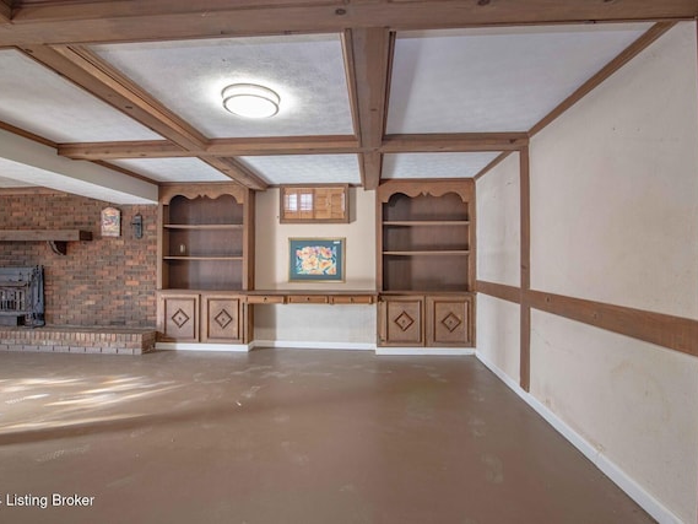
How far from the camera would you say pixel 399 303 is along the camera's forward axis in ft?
14.7

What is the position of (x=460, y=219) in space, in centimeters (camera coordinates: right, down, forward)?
(162, -62, 476)

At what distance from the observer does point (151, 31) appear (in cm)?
142

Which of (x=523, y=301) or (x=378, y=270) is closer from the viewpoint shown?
(x=523, y=301)

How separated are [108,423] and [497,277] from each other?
3.87 meters

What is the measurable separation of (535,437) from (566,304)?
98 centimetres

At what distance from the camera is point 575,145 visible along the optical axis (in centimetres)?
224

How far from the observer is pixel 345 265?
4.74m

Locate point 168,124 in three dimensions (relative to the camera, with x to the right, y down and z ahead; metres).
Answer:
(-1.36, -1.04, 2.47)

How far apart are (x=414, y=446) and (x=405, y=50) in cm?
243

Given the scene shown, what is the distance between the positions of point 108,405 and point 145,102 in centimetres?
251

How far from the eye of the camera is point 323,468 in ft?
6.57

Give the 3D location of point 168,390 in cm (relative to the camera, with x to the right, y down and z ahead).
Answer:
(-175, 125, 318)

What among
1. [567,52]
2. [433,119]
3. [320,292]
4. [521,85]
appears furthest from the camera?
[320,292]

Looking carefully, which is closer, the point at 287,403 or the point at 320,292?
the point at 287,403

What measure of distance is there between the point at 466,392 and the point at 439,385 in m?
0.27

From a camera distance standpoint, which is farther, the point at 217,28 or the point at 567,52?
the point at 567,52

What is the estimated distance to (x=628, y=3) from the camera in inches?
50.9

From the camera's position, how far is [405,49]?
1.70 meters

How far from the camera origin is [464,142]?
9.48 ft

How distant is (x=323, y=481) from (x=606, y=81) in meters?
2.85

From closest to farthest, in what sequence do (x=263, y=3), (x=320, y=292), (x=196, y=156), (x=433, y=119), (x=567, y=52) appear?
(x=263, y=3)
(x=567, y=52)
(x=433, y=119)
(x=196, y=156)
(x=320, y=292)

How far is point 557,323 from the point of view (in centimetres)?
248
